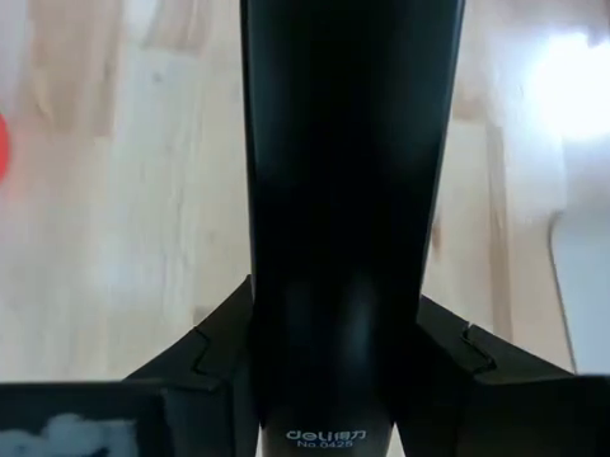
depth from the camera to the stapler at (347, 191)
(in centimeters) 6.0cm
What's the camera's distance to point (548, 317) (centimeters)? 24.5cm
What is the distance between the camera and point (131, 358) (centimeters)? 18.4cm
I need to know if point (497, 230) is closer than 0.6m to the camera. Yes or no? yes
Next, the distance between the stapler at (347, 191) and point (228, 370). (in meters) 0.032m
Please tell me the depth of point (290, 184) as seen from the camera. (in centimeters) 5.9cm
